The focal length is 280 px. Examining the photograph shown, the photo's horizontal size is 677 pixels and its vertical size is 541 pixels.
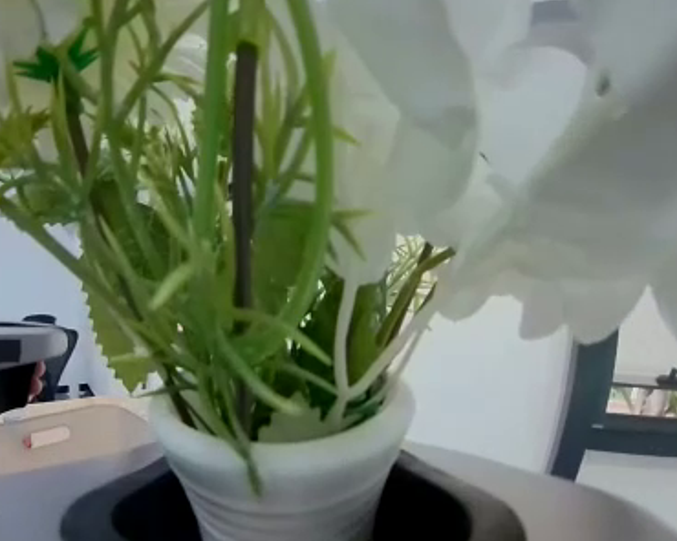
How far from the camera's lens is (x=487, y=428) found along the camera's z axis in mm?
700

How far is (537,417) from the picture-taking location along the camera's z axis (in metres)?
0.639

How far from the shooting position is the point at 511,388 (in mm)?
690

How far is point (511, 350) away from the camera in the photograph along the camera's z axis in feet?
2.329

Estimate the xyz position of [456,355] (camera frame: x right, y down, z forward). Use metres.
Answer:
(0.355, 0.245, 0.783)

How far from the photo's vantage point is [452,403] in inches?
30.05

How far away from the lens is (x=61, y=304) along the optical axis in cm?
185.9

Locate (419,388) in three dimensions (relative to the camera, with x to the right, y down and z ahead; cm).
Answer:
(26.3, 36.3, 81.8)

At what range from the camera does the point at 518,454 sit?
639 millimetres

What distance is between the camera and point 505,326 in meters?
0.728

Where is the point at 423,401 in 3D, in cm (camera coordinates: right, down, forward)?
(27.6, 40.2, 80.8)

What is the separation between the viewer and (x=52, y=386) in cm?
94.2
